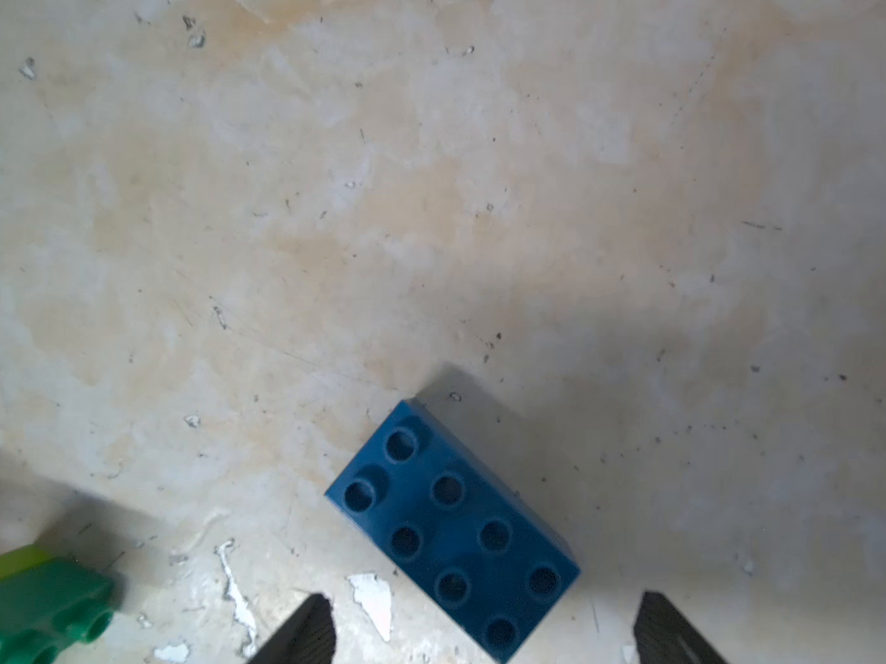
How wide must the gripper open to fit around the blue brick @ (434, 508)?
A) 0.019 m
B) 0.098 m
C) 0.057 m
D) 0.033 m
D) 0.033 m
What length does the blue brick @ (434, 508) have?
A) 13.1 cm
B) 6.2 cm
B) 6.2 cm
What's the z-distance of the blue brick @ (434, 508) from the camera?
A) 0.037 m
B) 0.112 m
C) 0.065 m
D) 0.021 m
B) 0.112 m
